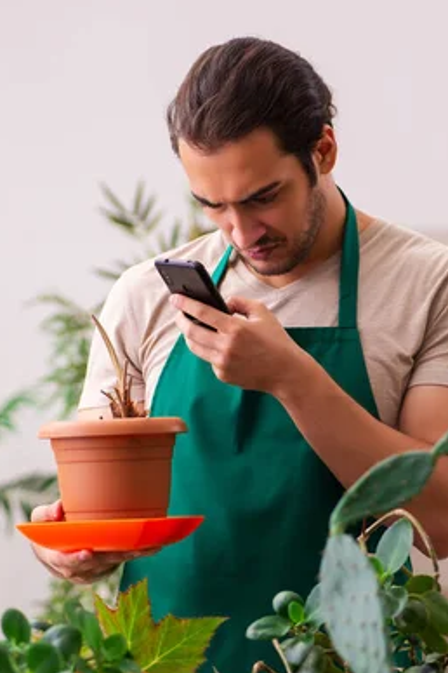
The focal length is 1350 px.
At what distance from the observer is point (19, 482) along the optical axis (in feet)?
14.5

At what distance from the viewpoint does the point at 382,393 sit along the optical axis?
1.80 meters

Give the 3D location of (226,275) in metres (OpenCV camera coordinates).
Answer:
(0.00, -0.09, 1.95)

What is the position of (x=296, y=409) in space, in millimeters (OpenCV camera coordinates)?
(86, 87, 1618)

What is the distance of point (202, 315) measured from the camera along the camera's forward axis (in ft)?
5.27

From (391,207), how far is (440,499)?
280 cm

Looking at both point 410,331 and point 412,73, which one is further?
point 412,73

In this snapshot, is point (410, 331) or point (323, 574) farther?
point (410, 331)

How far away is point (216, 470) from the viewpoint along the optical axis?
1.81m

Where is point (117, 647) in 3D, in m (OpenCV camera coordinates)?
(-0.07, 0.20, 0.86)

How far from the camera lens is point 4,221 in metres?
4.66

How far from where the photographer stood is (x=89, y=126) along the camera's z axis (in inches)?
183

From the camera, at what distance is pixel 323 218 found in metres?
1.82

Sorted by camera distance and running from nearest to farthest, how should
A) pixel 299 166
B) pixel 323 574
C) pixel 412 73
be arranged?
pixel 323 574 < pixel 299 166 < pixel 412 73

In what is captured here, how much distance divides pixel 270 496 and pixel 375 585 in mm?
1059

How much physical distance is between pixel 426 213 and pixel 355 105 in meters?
0.43

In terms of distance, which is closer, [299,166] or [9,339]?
[299,166]

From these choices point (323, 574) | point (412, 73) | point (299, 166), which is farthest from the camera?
point (412, 73)

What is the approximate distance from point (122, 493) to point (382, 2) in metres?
3.24

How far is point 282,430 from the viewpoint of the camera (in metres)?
1.80

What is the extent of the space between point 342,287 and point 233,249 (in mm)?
190

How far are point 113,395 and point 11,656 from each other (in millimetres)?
888

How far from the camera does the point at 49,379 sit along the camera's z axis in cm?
406
